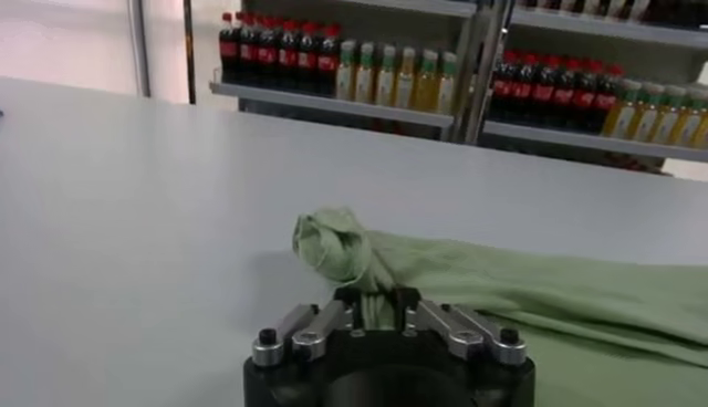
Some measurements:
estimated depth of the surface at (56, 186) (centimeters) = 33
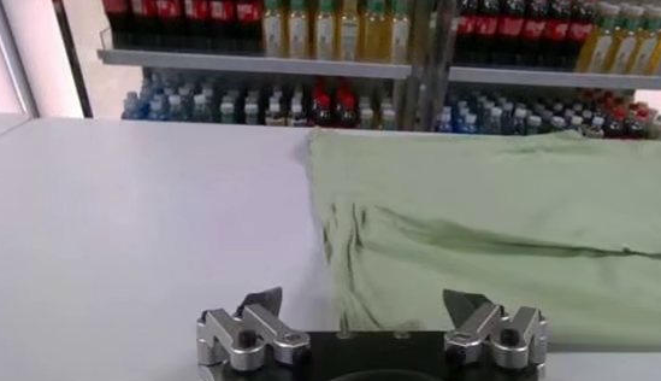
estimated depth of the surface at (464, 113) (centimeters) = 129
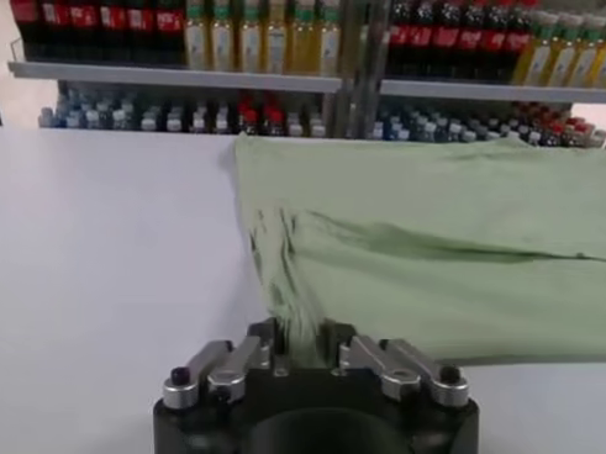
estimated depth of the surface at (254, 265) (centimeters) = 28
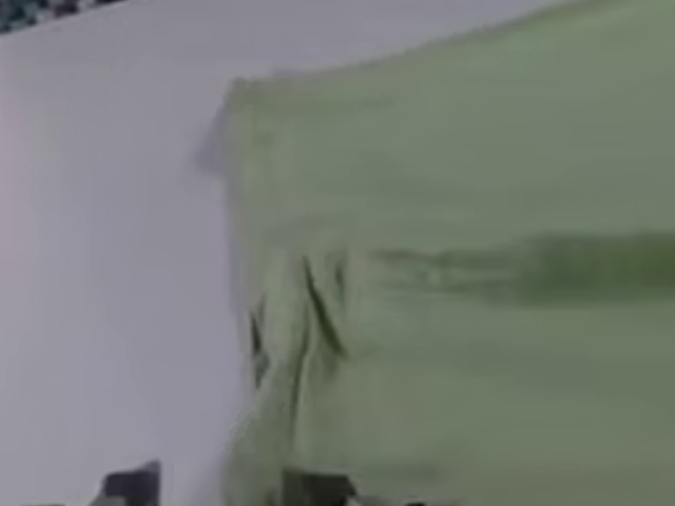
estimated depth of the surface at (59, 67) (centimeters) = 60
